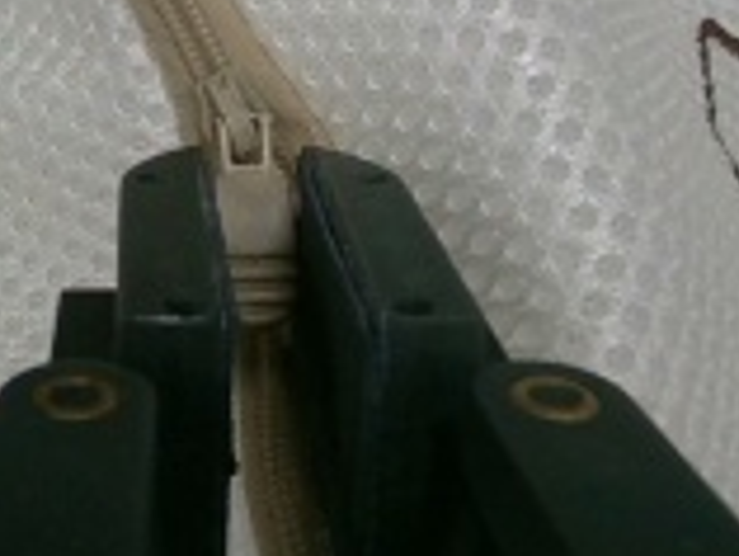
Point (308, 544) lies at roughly 3.8 in from the camera.
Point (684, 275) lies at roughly 4.4 in from the camera.
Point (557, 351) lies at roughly 4.1 in from the camera.
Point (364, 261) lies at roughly 3.2 in from the camera.
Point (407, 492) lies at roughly 3.1 in from the camera.
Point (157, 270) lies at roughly 3.1 in from the camera.
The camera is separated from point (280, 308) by 3.7 in.
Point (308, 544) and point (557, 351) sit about 1.2 in from each other.
